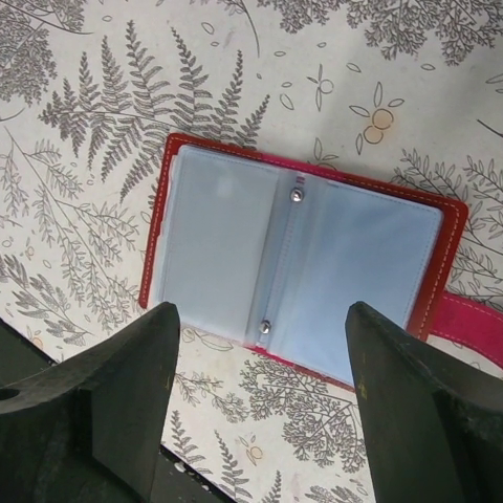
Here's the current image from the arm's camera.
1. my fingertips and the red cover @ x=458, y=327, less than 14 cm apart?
yes
